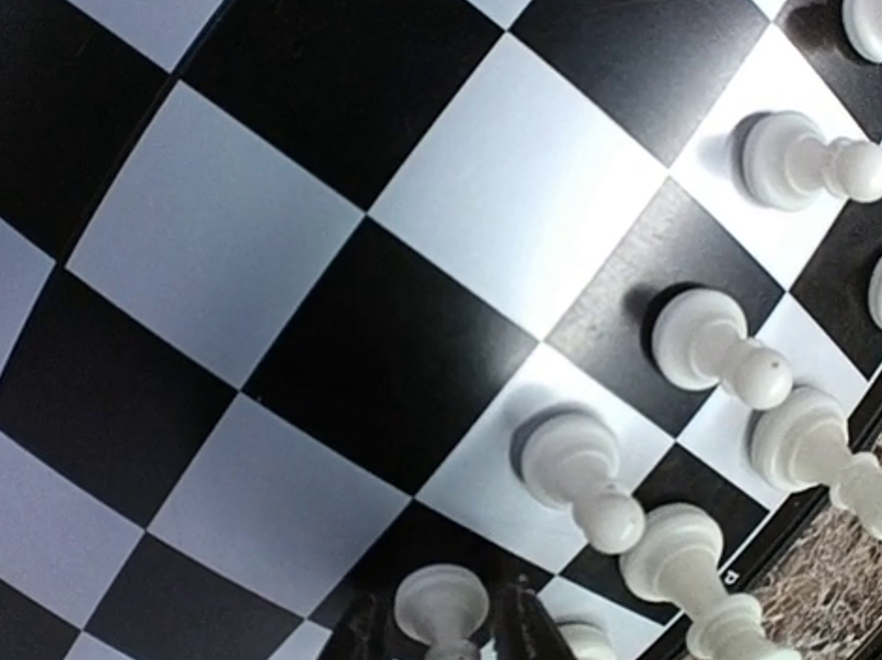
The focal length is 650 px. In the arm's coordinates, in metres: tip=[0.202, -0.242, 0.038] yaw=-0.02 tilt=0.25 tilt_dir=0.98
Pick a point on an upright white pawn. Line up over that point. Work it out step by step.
Upright white pawn: pixel (451, 638)
Spot straight below the gripper: (446, 621)
Error right in the picture: about 0.000 m
Error up in the picture: about 0.000 m
Picture right, in the arm's axes = (cos(yaw), sin(yaw)) = (cos(-0.02), sin(-0.02)) = (1.000, -0.020)
Picture up, in the arm's axes = (-sin(yaw), cos(yaw)) = (0.020, 1.000)
Move = error right * picture right + error up * picture up = 0.000 * (1.000, -0.020) + 0.000 * (0.020, 1.000) = (0.000, 0.000) m
New position = tip + move = (0.202, -0.242) + (0.000, 0.000) = (0.202, -0.242) m
Distance to move = sqrt(0.000^2 + 0.000^2) = 0.000 m
Lined up already (within 0.02 m)? 0.000 < 0.02, so yes
